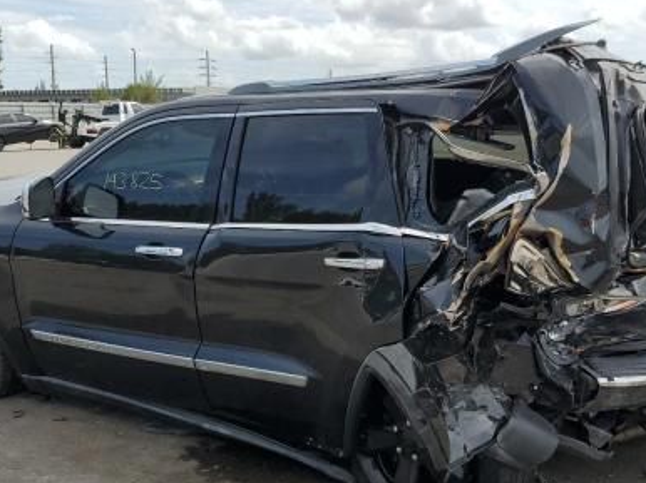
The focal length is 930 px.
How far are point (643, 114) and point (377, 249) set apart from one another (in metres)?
1.11

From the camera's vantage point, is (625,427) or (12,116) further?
(12,116)

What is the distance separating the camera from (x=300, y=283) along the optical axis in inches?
154

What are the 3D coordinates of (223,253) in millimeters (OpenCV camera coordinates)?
(-439, 53, 4165)

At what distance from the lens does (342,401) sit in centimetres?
383

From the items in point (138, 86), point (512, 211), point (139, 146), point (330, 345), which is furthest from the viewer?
point (138, 86)

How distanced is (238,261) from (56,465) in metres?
1.43

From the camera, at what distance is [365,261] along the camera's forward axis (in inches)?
145

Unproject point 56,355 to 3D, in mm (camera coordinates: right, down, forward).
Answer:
(-1400, 600, 4951)

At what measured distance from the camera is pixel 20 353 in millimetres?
5146

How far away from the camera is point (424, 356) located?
136 inches

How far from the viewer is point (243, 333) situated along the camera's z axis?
413 centimetres

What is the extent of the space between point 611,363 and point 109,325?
2471mm

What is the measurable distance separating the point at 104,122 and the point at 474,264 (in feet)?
114

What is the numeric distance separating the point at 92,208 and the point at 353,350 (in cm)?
176

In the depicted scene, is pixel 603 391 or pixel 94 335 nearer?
pixel 603 391

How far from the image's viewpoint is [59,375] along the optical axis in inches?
198

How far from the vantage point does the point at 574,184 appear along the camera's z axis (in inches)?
120

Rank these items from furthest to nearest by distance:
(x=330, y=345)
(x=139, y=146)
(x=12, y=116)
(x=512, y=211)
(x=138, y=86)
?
(x=138, y=86), (x=12, y=116), (x=139, y=146), (x=330, y=345), (x=512, y=211)

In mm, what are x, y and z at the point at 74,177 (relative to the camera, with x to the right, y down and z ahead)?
(-1272, -322, 4890)

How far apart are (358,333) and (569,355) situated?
84 centimetres

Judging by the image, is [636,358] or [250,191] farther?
[250,191]

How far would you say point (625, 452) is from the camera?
15.0 feet
